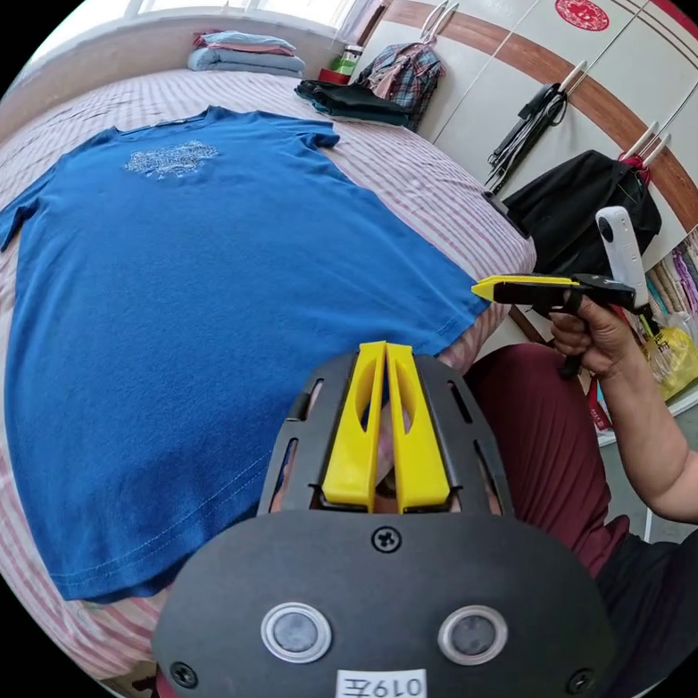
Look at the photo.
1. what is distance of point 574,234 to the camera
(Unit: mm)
1139 mm
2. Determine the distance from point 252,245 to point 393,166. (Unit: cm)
56.9 cm
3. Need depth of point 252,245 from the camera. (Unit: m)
0.299 m
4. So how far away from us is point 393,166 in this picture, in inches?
24.3 in
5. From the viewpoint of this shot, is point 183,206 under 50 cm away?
Yes
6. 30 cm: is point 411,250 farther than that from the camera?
Yes
